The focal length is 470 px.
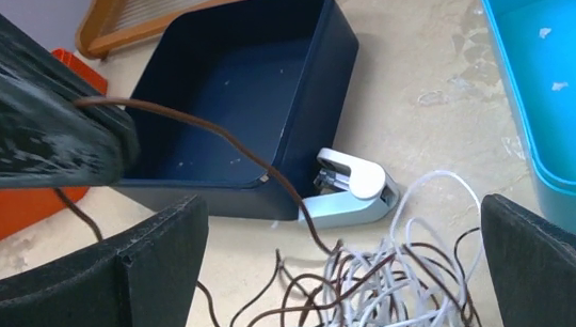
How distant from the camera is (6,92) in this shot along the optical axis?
4.02 inches

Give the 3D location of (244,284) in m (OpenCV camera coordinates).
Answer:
(-0.030, 0.088, 0.343)

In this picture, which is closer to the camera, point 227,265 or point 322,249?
point 322,249

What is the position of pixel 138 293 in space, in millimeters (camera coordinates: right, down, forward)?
(-32, 28, 105)

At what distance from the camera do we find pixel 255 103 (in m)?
0.433

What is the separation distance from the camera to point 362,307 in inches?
10.10

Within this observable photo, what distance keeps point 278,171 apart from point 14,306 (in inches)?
9.41

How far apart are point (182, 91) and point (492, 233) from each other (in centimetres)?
39.6

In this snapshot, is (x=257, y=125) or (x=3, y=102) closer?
(x=3, y=102)

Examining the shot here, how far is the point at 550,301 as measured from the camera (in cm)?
9.2

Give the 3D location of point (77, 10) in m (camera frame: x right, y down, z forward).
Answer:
(-0.303, -0.223, 0.711)

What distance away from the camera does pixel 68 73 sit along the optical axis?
0.116m

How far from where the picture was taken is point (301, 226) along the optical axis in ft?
1.124

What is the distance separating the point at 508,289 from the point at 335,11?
0.293 metres

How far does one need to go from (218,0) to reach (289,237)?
0.989 feet

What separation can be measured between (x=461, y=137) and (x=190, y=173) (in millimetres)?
241

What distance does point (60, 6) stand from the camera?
0.697 meters

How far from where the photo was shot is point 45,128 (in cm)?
10.7

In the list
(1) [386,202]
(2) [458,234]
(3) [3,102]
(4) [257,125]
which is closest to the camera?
(3) [3,102]

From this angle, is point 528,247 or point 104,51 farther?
point 104,51

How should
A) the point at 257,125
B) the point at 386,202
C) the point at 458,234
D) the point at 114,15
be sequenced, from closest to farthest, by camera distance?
the point at 458,234, the point at 386,202, the point at 257,125, the point at 114,15

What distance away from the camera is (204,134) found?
0.449 metres

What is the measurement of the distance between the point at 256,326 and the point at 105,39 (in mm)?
434
